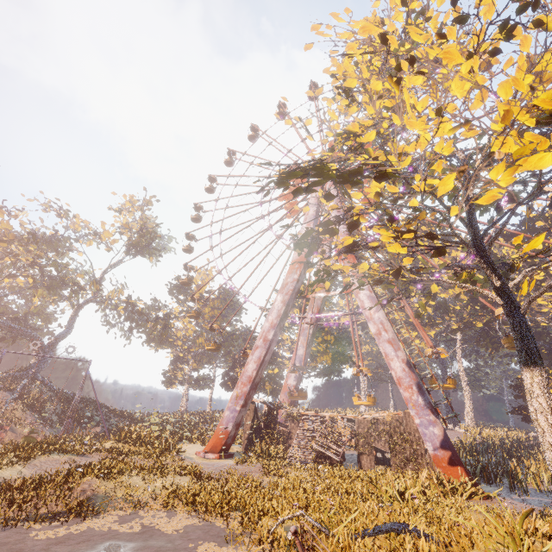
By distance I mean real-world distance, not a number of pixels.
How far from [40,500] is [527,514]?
13.2 metres

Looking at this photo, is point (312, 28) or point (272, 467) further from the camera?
point (272, 467)

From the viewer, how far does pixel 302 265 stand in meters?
24.7

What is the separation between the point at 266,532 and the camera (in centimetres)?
816

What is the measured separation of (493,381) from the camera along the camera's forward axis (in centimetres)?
6750

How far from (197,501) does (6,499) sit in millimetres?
6124

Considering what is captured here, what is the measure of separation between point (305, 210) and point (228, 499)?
1195 centimetres

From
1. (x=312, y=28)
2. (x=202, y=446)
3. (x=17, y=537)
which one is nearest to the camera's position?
(x=17, y=537)

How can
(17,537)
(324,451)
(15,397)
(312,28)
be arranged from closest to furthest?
(17,537)
(312,28)
(324,451)
(15,397)

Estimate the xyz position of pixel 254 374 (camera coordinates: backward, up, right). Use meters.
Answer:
(-21.31, -7.63, -1.63)

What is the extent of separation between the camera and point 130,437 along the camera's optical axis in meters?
19.6

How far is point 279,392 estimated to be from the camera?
46.0 meters

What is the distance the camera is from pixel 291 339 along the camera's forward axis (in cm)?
3447

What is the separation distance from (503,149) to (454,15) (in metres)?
8.22

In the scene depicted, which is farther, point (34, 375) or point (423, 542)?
point (34, 375)

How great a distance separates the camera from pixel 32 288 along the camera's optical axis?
35562mm

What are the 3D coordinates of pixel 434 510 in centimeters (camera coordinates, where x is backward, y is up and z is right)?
(-949, -805, 544)

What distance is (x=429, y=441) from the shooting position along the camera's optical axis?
14.5 meters

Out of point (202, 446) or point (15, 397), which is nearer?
point (202, 446)

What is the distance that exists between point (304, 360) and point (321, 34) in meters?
25.0

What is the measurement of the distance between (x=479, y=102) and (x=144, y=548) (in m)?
15.7

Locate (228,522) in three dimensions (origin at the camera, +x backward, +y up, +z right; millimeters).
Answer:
(-9414, -8399, -1603)

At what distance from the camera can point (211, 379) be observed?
6094 centimetres
